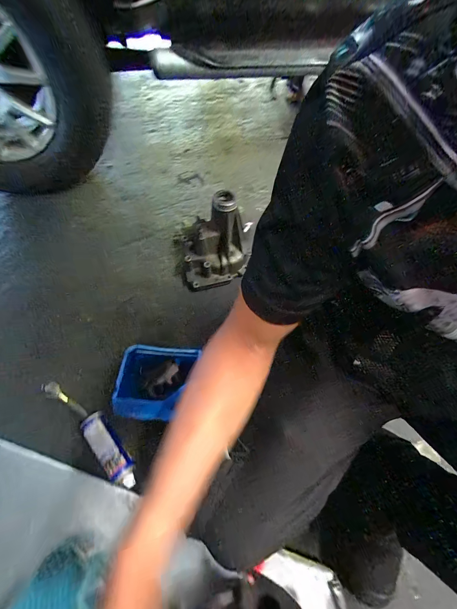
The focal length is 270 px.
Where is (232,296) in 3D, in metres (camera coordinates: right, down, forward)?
(0.013, -0.026, 0.858)

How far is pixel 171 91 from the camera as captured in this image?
4.719ft

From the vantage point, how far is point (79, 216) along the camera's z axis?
1.145 meters

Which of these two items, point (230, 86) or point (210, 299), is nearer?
point (210, 299)

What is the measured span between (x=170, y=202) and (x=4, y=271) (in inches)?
23.51

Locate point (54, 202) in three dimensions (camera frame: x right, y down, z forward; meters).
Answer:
(-0.705, -0.413, 1.076)

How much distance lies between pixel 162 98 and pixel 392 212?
1.713 meters

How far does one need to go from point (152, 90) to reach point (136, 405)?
161.1cm

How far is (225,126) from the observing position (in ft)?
4.535

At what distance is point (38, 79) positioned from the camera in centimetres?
68.4

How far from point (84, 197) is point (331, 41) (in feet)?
3.415

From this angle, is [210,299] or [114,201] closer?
[210,299]

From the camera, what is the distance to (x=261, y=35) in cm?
90.2

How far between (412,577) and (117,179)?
136.8cm

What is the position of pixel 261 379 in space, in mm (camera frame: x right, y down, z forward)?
(42, 95, 334)

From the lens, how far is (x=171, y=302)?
31.66 inches

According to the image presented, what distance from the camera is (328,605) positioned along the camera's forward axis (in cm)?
45.1

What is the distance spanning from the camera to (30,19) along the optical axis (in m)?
0.463

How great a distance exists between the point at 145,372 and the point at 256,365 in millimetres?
373

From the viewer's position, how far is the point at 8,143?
0.851 meters

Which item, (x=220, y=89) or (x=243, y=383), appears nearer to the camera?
(x=243, y=383)

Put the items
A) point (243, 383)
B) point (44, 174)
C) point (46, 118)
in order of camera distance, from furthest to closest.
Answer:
point (44, 174) > point (46, 118) > point (243, 383)

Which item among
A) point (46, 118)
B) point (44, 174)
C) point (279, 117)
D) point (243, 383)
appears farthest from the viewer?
point (279, 117)
